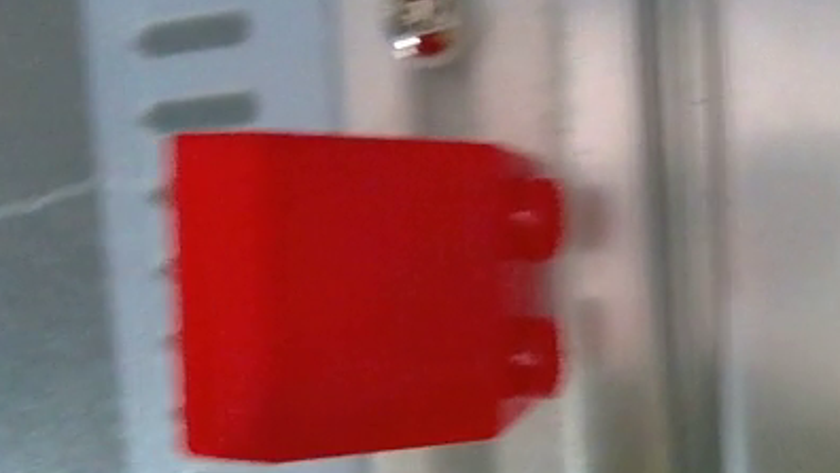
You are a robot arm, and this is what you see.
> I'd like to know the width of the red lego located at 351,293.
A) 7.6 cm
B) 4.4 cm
B
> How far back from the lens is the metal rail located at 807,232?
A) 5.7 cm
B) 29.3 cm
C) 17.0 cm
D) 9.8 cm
D
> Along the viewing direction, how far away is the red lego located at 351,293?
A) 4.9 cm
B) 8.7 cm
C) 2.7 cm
B
